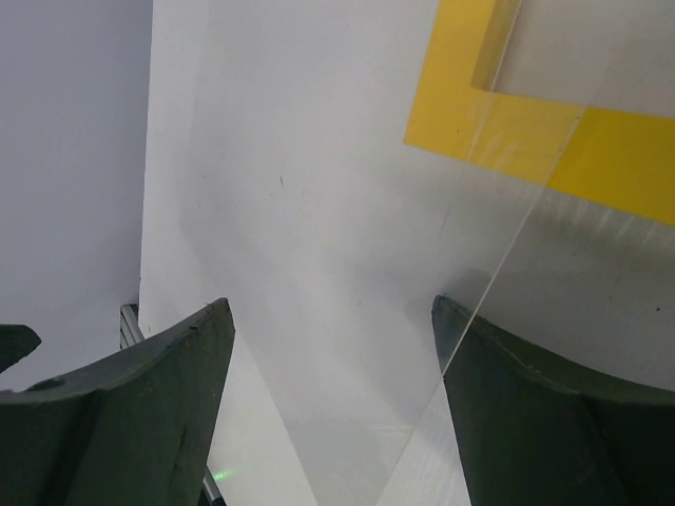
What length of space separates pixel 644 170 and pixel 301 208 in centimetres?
15.5

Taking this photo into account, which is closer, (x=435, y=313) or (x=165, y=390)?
(x=165, y=390)

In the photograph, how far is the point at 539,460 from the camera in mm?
73

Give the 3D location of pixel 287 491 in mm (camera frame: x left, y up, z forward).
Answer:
(32, -145, 254)

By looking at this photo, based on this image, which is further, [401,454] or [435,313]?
[401,454]

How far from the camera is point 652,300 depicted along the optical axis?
102mm

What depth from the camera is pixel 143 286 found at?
0.497 metres

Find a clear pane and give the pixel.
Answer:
(570, 274)

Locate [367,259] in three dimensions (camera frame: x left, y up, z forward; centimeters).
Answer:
(-1.3, -0.1, 18.3)

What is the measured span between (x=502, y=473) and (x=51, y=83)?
1.767 ft

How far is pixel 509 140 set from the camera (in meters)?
0.128

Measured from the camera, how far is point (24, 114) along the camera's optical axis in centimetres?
43.2

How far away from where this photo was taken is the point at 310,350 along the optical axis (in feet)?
0.732

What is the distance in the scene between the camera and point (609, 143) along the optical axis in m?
0.104

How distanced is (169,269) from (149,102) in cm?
18.1

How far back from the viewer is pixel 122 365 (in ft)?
0.280

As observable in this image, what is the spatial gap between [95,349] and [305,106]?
553mm

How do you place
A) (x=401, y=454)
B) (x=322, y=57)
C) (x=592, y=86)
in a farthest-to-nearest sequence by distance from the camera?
(x=322, y=57) → (x=401, y=454) → (x=592, y=86)
